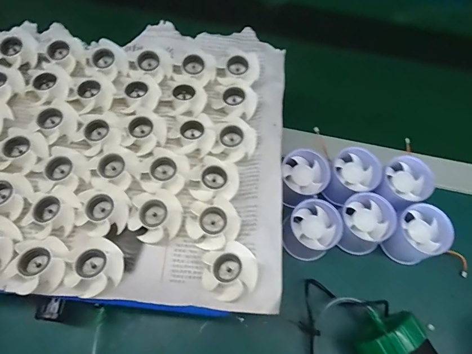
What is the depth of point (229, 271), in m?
0.260
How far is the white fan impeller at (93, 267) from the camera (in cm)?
26.4
